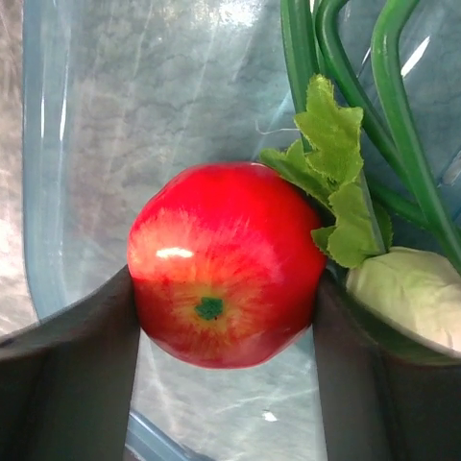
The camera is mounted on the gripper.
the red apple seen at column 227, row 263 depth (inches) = 4.4
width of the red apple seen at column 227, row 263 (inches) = 2.4
